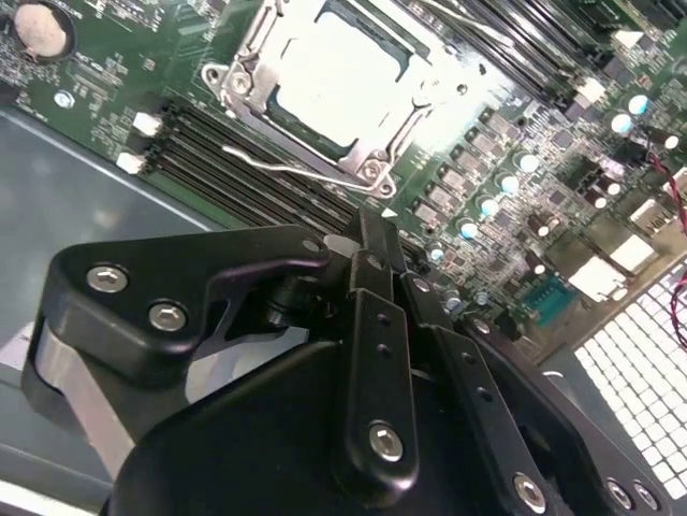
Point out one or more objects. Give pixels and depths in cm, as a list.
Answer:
- cpu (334, 67): 17.8 cm

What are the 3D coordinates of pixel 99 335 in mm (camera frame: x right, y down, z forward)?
(-38, 13, 66)

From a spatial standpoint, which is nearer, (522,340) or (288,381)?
(288,381)

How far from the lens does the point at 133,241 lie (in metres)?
0.08

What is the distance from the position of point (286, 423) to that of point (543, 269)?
19.1 centimetres

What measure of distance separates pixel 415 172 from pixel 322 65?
0.07 meters

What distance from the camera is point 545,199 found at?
0.699 ft

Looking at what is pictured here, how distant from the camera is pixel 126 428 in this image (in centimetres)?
6.2

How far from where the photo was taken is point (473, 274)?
0.23m

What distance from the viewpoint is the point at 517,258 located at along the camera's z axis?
230 mm

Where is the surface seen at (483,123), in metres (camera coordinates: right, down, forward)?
(0.065, -0.061, 0.194)

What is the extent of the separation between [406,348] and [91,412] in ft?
0.19

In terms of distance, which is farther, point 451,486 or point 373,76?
point 373,76

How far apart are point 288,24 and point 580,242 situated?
17.0 centimetres

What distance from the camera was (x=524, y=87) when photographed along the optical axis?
0.615 feet

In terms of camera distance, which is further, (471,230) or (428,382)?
(471,230)

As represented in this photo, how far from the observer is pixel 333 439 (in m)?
0.06

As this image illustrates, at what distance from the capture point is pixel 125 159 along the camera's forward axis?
189 mm
